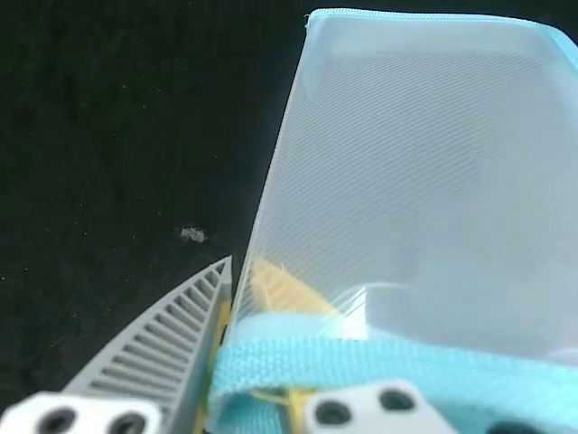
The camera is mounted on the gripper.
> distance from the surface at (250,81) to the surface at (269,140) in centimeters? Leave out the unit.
4
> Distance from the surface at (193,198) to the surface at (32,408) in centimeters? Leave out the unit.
17
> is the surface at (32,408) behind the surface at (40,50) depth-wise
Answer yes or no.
No.
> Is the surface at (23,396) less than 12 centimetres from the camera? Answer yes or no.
No.
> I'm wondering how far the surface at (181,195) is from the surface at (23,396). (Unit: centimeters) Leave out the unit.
14
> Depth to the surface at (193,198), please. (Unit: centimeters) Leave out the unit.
24
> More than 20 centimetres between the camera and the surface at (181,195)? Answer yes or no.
Yes.
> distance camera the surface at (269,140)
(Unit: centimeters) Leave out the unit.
24
